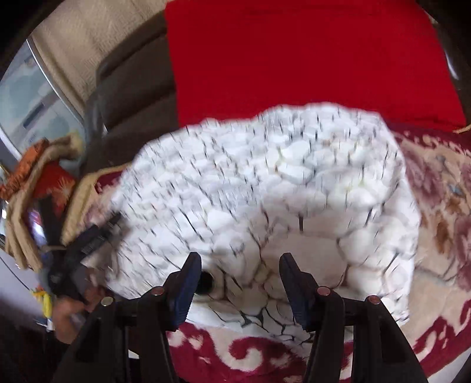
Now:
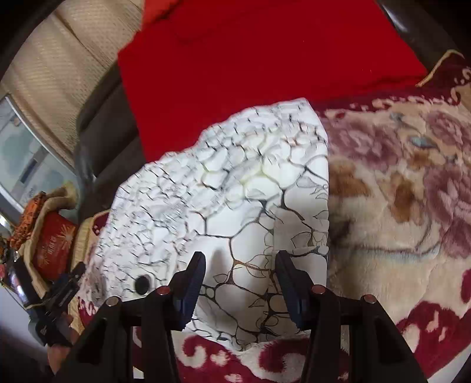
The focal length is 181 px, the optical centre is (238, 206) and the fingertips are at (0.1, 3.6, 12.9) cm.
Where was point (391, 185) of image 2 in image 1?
[435, 220]
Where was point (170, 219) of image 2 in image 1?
[234, 202]
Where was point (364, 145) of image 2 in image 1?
[417, 177]
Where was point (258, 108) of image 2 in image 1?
[338, 108]
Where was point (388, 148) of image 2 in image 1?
[435, 187]
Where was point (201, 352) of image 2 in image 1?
[256, 355]
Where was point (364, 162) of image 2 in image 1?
[420, 194]
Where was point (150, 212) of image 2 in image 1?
[202, 186]
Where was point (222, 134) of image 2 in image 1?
[297, 122]
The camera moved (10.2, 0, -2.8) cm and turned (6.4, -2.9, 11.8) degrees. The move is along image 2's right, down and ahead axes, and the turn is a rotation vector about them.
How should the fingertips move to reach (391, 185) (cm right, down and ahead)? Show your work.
In image 1: (435, 220)
Lens distortion: too large to triangulate
Depth by eye: about 13.4 cm
Right of the camera: about 15.6 cm
Down from the camera: about -2.2 cm
Offset = (right, down, depth) - fingertips = (15.6, -2.2, 13.4) - (0.1, 3.6, 12.9) = (15.5, -5.8, 0.5) cm
Is that point where the fingertips would close? no
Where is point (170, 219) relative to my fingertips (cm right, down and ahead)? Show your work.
In image 1: (234, 202)
Lens distortion: small
With the camera's turn undone = (234, 202) rotated by (-6.4, 2.9, -11.8) degrees = (244, 222)
Disparity in x = 244 - 170 = 74 px
Pixels from centre = 244 - 238 = 6 px
Depth = (focal length * move right - pixels from centre * move ahead) / disparity = (181 * 10.2 - 6 * (-2.8)) / 74 = (1846.2 - (-16.8)) / 74 = 1863 / 74 = 25.2 cm
Right of the camera: about -10.0 cm
Down from the camera: about 1.9 cm
Offset = (right, down, depth) - fingertips = (-10.0, 1.9, 25.2) - (0.1, 3.6, 12.9) = (-10.1, -1.7, 12.3) cm
Is that point where the fingertips would close? no
